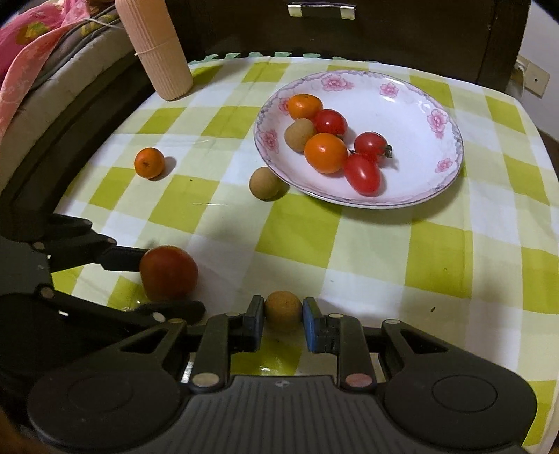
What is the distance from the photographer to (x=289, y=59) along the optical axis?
0.311m

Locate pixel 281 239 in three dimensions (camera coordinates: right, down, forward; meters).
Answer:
(0.001, -0.003, 0.195)

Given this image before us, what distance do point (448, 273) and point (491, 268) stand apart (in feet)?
0.138

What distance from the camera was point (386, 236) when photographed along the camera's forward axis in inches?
7.17

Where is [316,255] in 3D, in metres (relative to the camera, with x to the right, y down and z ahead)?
(0.026, 0.009, 0.186)

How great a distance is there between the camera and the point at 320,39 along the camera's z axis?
0.940 feet

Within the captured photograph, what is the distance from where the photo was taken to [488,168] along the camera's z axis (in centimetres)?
18.8

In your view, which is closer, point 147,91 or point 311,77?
point 311,77

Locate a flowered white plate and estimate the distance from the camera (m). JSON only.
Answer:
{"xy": [419, 111], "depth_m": 0.208}

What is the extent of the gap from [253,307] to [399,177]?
6.09 inches

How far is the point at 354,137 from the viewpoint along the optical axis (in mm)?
220

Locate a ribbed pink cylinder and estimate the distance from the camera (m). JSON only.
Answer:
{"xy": [157, 48], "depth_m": 0.230}

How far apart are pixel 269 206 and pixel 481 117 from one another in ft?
0.909

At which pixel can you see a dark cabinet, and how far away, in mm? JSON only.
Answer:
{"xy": [349, 31], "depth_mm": 258}

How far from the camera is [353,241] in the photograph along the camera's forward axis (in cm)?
18.5

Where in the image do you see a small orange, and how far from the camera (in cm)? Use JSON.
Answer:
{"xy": [150, 163], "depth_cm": 22.5}

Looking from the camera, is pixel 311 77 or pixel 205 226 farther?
pixel 311 77

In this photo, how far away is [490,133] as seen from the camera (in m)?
0.204

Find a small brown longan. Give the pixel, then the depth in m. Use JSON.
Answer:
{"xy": [282, 310], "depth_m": 0.135}

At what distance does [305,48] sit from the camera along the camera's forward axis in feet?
1.010

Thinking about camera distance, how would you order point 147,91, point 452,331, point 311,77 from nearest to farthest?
1. point 452,331
2. point 311,77
3. point 147,91

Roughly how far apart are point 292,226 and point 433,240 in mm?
109
